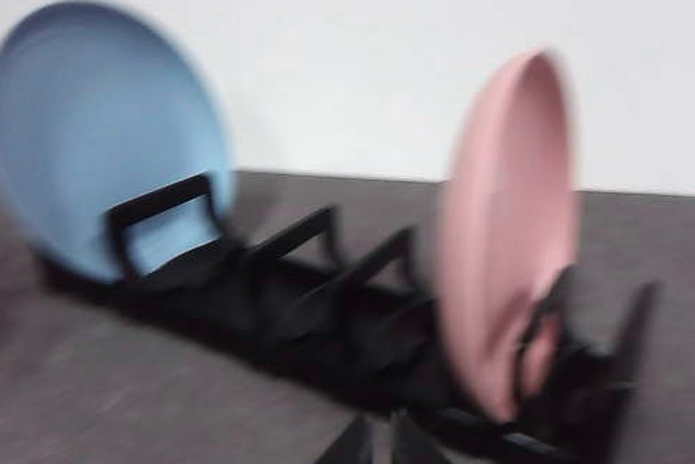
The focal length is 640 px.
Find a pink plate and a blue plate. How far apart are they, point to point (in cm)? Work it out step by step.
Pink plate: pixel (510, 210), depth ≈ 37.7 cm
Blue plate: pixel (99, 115), depth ≈ 46.3 cm
Difference across the image ≈ 29.0 cm
Depth difference = 46.3 − 37.7 = 8.6 cm
Straight-line distance = √(difference across the image² + depth difference²) = √(29.0² + 8.6²) = 30.2 cm
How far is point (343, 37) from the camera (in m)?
0.670
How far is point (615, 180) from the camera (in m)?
0.734
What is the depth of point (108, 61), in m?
0.464
